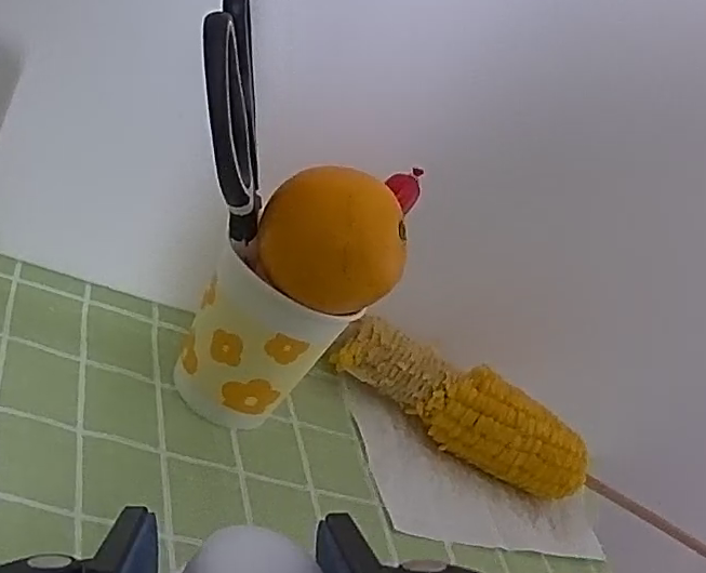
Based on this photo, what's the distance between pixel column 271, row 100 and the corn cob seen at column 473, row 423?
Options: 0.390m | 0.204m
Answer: 0.204m
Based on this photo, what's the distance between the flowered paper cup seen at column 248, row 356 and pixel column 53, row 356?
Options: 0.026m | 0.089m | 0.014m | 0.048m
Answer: 0.089m
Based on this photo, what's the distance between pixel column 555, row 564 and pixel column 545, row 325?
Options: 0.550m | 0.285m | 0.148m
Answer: 0.148m
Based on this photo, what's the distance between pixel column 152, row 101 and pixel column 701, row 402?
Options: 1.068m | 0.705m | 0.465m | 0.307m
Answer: 0.465m
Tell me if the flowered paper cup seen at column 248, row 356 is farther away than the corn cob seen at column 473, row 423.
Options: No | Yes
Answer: No
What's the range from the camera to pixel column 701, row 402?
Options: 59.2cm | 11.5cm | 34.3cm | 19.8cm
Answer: 59.2cm
